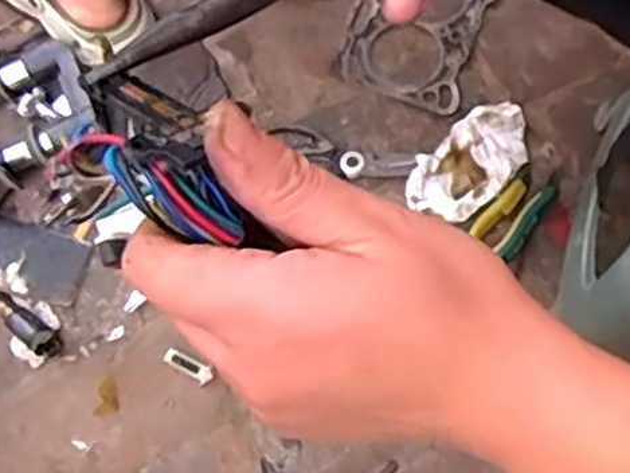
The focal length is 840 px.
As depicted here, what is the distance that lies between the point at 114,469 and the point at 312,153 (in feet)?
1.147

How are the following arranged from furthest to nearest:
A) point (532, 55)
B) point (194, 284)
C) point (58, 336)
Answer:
point (532, 55) → point (58, 336) → point (194, 284)

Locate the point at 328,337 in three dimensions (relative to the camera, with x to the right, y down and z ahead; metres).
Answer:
(0.003, 0.026, 0.217)

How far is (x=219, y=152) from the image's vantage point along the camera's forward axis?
215 mm

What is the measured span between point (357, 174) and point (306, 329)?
0.621 m

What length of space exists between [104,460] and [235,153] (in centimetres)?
60.6

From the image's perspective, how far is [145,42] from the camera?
25.6cm

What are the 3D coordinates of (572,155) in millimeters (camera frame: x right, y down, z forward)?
(263, -83, 852)

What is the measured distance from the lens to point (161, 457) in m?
0.757

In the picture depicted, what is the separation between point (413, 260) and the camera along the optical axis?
229 mm

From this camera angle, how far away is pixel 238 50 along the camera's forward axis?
2.875ft

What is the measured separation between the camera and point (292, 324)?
0.216m

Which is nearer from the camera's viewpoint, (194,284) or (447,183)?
(194,284)

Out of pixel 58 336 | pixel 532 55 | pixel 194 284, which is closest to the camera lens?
pixel 194 284

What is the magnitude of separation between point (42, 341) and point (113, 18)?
31.9 cm

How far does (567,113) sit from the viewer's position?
86.2cm

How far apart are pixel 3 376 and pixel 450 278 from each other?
64.5cm

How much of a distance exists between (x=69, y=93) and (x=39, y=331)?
23.6 centimetres

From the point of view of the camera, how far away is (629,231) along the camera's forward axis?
843 millimetres

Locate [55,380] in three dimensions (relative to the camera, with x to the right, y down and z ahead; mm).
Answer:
(-237, 132, 772)

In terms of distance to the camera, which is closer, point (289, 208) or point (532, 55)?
point (289, 208)

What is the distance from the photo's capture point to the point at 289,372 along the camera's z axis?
22.3 centimetres

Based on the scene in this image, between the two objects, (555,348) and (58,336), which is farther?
(58,336)
